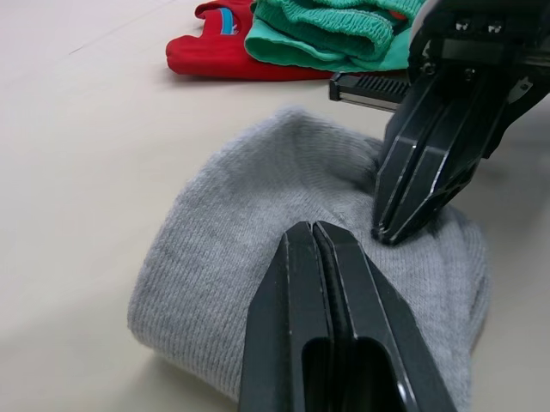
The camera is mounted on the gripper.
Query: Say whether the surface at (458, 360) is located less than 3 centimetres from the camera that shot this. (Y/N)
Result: N
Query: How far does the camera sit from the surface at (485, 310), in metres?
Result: 0.103 metres
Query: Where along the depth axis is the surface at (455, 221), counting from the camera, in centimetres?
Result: 11.8 centimetres
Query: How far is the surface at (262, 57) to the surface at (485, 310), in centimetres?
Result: 20.6 centimetres
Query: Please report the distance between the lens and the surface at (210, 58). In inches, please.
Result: 9.8 inches
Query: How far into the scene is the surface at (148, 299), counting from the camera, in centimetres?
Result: 8.1 centimetres
